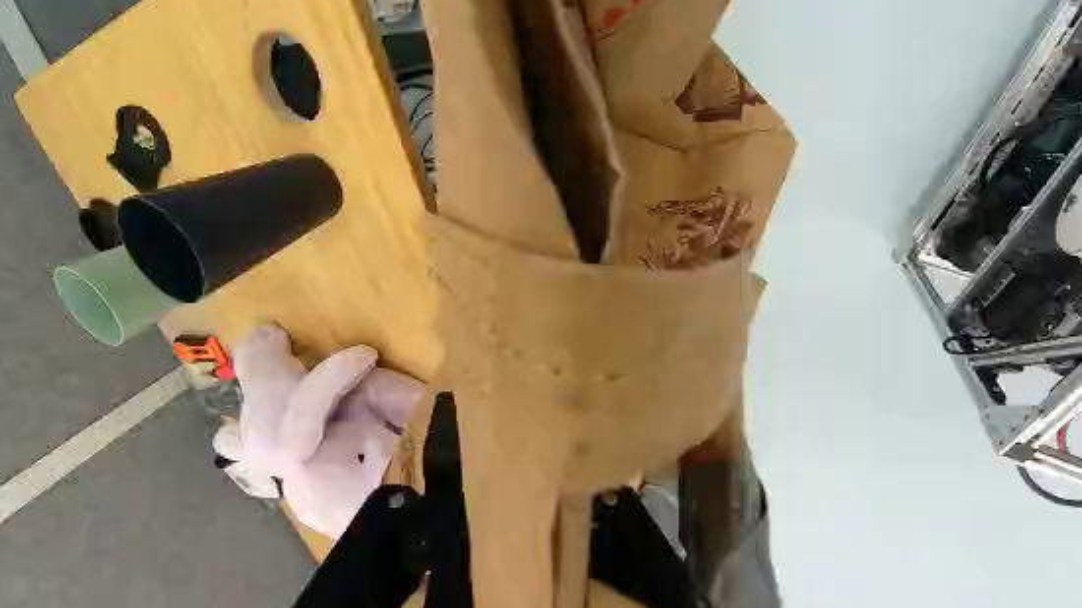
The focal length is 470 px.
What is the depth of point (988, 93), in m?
0.751
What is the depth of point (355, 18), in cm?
37.7
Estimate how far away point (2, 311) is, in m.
0.646
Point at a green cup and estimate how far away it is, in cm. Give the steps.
Pixel: (109, 296)
Edge pixels: (77, 261), (142, 329)
Span in the image = sqrt((142 - 77)**2 + (329 - 261)**2) = 94 px
True span ~ 8.4 cm
Distance from the camera = focal length * true span / span in the image = 470 * 8.4 / 94 = 42.0 cm
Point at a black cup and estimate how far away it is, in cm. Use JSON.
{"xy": [233, 225], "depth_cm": 36.2}
